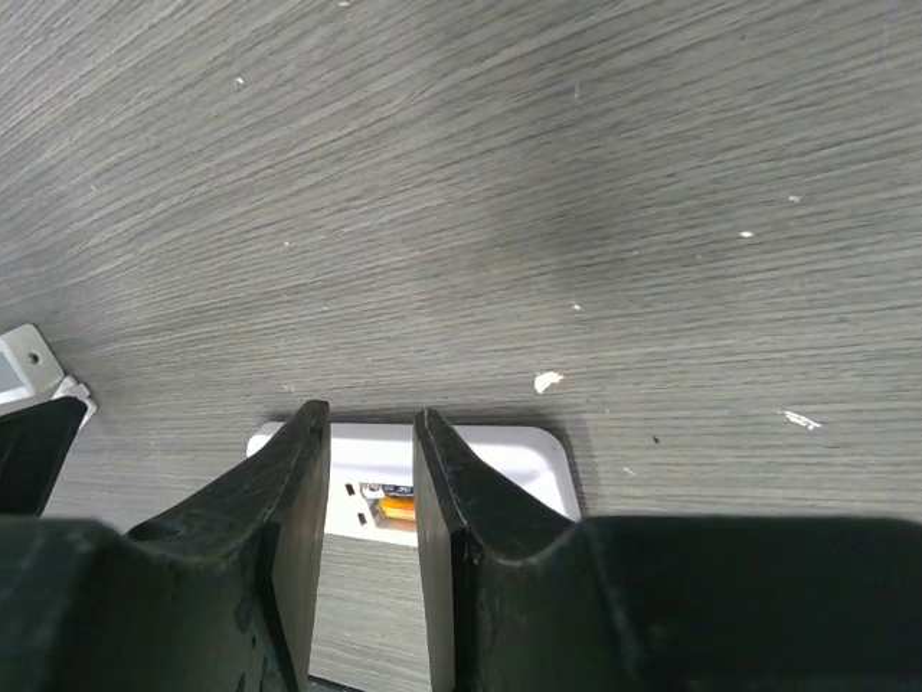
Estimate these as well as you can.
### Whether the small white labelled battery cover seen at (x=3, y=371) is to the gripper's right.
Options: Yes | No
No

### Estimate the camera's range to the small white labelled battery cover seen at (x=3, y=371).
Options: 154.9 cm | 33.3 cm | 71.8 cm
33.3 cm

